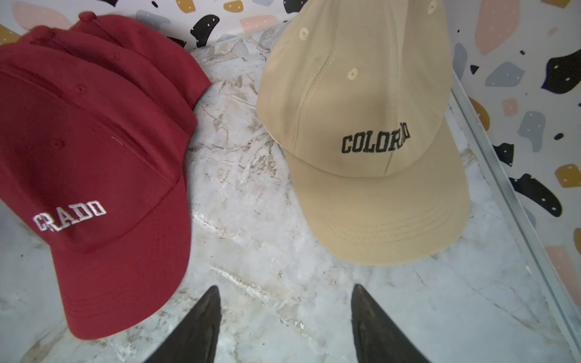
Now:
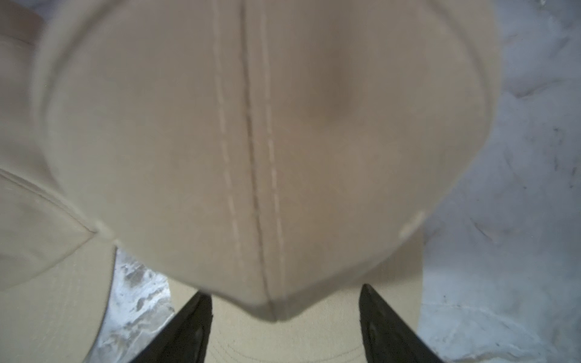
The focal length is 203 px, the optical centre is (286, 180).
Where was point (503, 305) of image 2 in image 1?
out of view
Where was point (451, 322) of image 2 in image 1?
out of view
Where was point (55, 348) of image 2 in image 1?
out of view
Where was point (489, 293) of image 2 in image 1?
out of view
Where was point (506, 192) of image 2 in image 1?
out of view
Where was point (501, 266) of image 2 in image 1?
out of view
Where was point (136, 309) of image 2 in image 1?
out of view
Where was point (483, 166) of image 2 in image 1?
out of view
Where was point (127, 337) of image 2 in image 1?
out of view
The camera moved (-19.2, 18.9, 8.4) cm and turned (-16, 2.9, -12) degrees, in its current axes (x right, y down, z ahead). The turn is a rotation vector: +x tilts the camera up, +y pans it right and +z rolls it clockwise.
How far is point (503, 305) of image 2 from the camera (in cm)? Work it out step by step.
In image 1: out of view, so can't triangulate
Depth by eye ≈ 13.8 cm
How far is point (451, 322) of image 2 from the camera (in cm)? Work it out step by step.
In image 1: out of view, so can't triangulate
Depth by eye ≈ 13.9 cm
